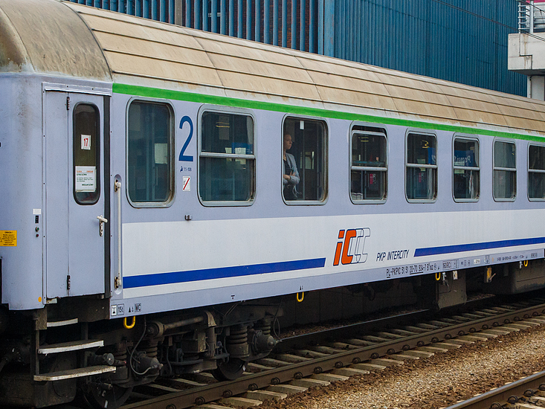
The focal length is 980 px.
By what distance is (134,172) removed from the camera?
27.6ft

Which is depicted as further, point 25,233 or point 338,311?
point 338,311

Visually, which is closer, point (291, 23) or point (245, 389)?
point (245, 389)

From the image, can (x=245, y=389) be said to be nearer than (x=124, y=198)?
No

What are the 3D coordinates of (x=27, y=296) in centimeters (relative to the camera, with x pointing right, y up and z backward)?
(-184, -69, -746)

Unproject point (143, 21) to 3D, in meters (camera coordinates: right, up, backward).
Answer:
(-1.17, 1.66, -8.94)

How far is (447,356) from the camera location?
12.1 meters

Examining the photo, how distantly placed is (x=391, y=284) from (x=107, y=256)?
5.77 m

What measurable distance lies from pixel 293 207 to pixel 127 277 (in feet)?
8.23

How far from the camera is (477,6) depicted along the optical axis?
5410cm

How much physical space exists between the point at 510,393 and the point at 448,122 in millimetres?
4714

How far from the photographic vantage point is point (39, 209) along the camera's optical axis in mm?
7576

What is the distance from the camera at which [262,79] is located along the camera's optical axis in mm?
9863

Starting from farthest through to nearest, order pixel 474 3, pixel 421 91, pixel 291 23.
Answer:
pixel 474 3 → pixel 291 23 → pixel 421 91

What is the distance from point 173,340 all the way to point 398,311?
7.79m

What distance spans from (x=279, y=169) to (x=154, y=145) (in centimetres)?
178

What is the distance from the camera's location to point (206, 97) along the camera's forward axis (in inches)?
355

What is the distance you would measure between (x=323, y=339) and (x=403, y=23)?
120 ft

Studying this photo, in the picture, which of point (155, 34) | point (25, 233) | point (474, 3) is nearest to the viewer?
point (25, 233)

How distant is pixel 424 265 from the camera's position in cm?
1271

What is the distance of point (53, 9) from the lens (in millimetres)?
8148

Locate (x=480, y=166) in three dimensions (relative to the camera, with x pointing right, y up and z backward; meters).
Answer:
(2.97, 0.54, -13.93)

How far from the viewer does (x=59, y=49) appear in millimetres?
7803
